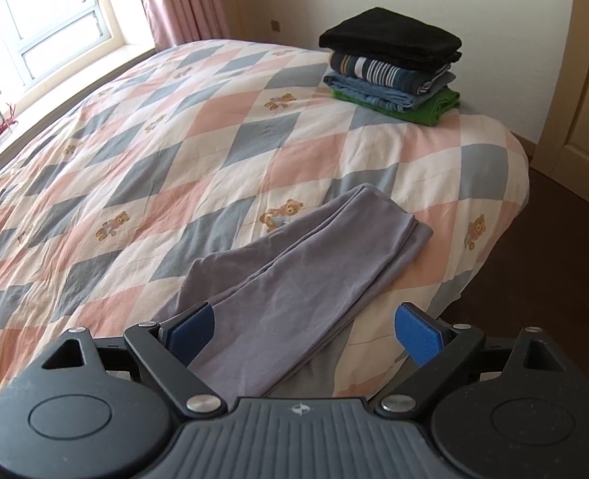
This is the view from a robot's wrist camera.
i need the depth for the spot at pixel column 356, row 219 Its depth is about 47.7 cm.
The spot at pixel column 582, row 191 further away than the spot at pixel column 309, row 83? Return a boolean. True
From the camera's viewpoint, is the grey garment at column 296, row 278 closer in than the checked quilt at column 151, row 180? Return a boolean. True
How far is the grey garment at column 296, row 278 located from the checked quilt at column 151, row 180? ~43.4 cm
